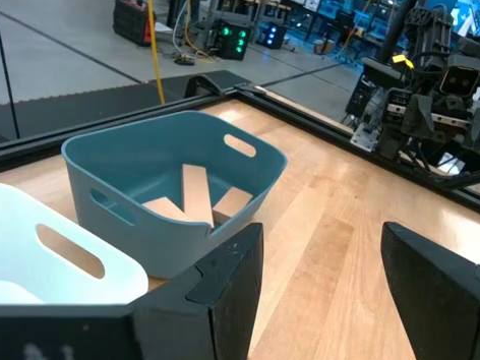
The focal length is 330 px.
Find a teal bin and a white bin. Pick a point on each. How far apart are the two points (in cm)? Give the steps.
Teal bin: pixel (127, 159), depth ≈ 34.3 cm
White bin: pixel (5, 255), depth ≈ 22.5 cm
Offset across the image ≈ 8.0 cm
Depth offset = 34.3 − 22.5 = 11.8 cm
Distance = √(offset across the image² + depth offset²) = √(8.0² + 11.8²) = 14.3 cm
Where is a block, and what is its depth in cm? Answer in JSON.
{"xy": [236, 199], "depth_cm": 40.1}
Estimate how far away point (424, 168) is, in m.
0.736
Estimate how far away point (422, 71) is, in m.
0.594
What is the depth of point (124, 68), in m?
3.033
